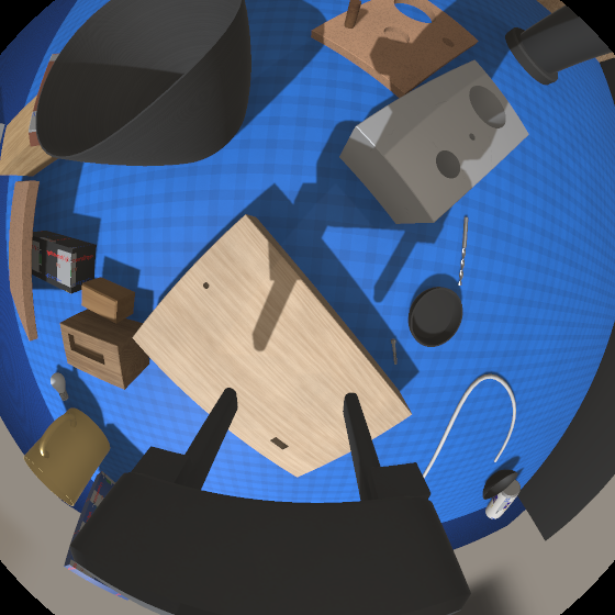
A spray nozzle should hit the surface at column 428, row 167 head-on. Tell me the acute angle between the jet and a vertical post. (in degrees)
0 degrees

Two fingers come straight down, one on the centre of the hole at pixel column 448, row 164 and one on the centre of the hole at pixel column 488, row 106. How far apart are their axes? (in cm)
7 cm

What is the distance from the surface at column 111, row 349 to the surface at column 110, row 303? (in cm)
4 cm

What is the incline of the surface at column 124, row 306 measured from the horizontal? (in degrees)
90 degrees

